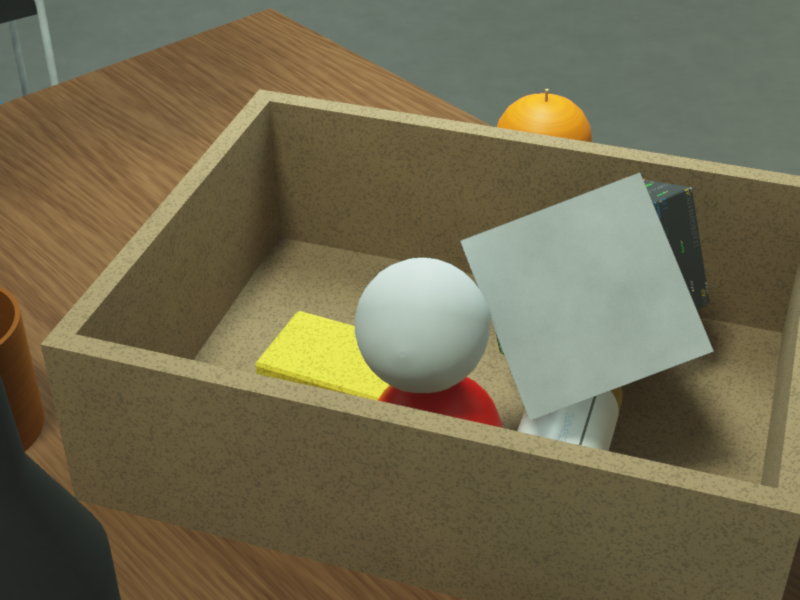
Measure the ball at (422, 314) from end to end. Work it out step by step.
Physical span ≈ 7.2 cm
Endpoints: (422, 258), (422, 392)
Apparent span = 392 - 258 = 134 px
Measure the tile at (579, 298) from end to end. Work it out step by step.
Physical span ≈ 10.7 cm
Endpoints: (495, 331), (676, 261)
Apparent span = √((676 - 495)² + (331 - 261)²) = 194 px
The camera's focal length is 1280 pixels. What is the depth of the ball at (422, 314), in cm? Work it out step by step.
Depth = focal length · physical span / apparent span = 1280 · 7.2 / 134 = 68.8 cm
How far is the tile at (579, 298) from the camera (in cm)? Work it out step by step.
Depth = focal length · physical span / apparent span = 1280 · 10.7 / 194 = 70.6 cm
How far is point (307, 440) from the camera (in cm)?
66.6
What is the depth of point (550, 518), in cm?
64.4
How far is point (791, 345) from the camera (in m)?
0.732
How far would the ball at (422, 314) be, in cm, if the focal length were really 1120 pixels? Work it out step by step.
Depth = focal length · physical span / apparent span = 1120 · 7.2 / 134 = 60.2 cm
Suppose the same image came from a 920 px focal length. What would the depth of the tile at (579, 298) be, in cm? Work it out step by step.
Depth = focal length · physical span / apparent span = 920 · 10.7 / 194 = 50.7 cm
